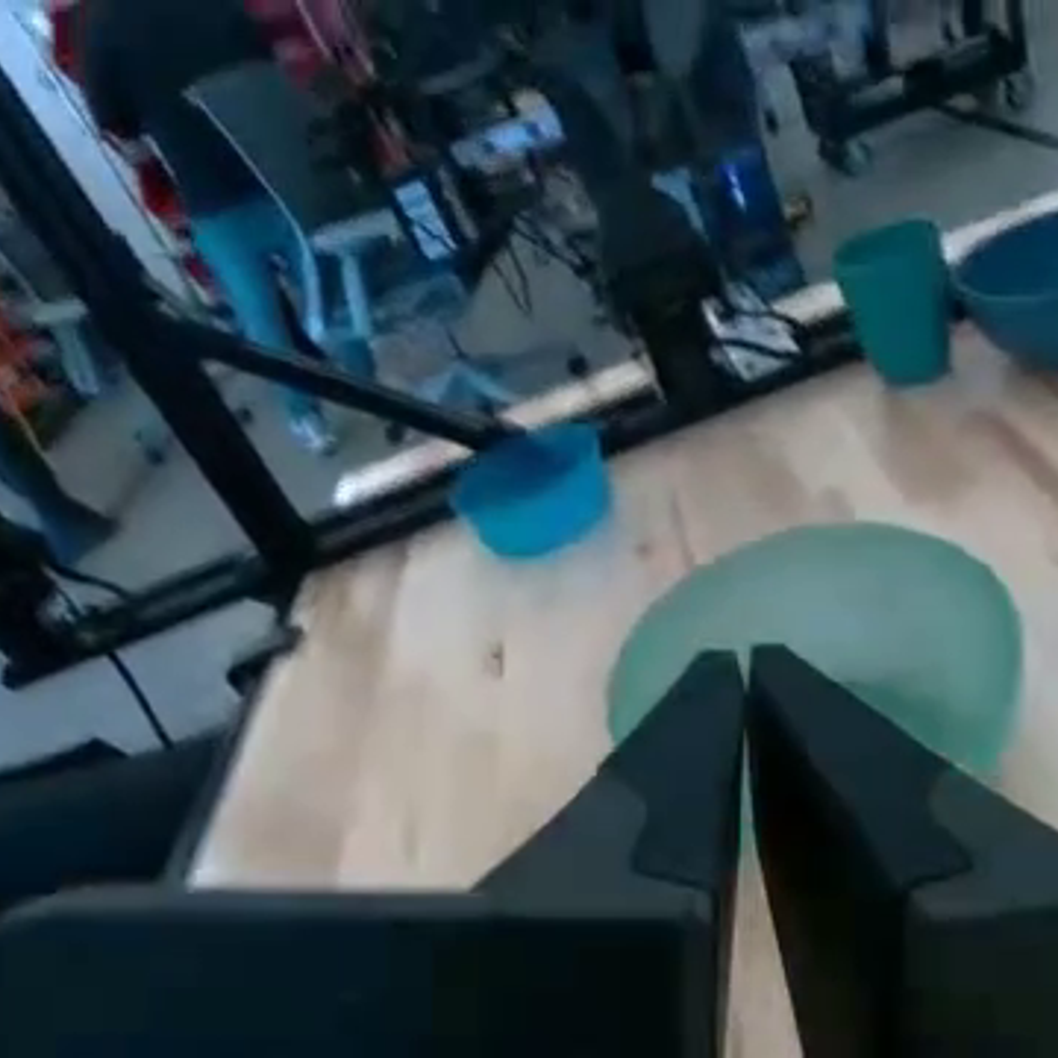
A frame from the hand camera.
Input: Width of the green cup at x=891, y=268 greater than 100 millimeters?
Output: Nope.
Input: How far from the camera would you say the green cup at x=891, y=268 is in mm?
Output: Its depth is about 642 millimeters.
